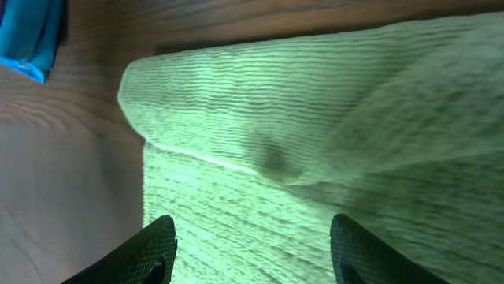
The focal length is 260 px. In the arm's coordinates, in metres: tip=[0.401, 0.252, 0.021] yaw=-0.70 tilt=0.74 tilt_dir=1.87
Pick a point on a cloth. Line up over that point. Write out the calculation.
Cloth: at (305, 128)
Spot straight below the gripper: (289, 213)
Error right in the picture ≈ 0.010 m
Error up in the picture ≈ 0.040 m
Picture right, in the arm's axes = (cos(yaw), sin(yaw)) = (cos(-0.70), sin(-0.70)) = (0.765, -0.644)
Picture up, in the arm's axes = (-sin(yaw), cos(yaw)) = (0.644, 0.765)
Move = error right · picture right + error up · picture up = 0.010 · (0.765, -0.644) + 0.040 · (0.644, 0.765) = (0.033, 0.024) m
Target = tip + move = (0.401, 0.252) + (0.033, 0.024) = (0.434, 0.276) m
Distance to move = √(0.033² + 0.024²) = 0.041 m
Lined up before moving (within 0.02 m)? 0.041 ≥ 0.02, so no
